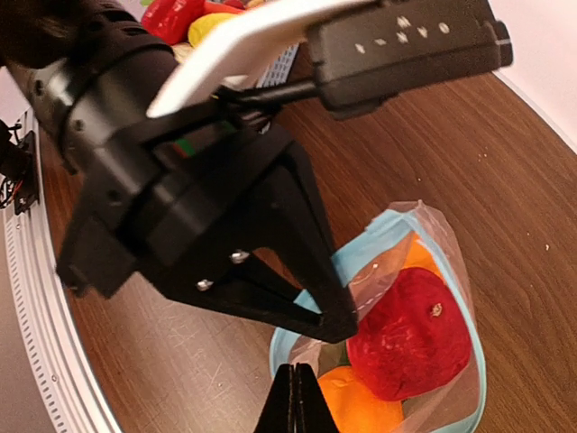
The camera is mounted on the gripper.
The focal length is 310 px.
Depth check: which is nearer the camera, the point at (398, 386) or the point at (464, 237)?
Of the point at (398, 386) and the point at (464, 237), the one in front from the camera's view is the point at (398, 386).

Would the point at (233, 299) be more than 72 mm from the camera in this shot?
yes

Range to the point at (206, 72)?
Looking through the camera, the point at (206, 72) is about 68 mm away.

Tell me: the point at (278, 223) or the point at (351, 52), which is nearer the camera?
In the depth comparison of the point at (278, 223) and the point at (351, 52), the closer one is the point at (351, 52).

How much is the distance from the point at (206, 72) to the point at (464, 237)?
The point at (206, 72) and the point at (464, 237) are 313 mm apart.

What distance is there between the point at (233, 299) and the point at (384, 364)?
The segment joining the point at (233, 299) and the point at (384, 364) has a length of 78 mm.

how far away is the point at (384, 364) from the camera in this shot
The range from the camera to the point at (384, 364) is 128 mm.

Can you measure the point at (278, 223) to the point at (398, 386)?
The point at (398, 386) lies at a distance from the point at (278, 223) of about 108 mm.

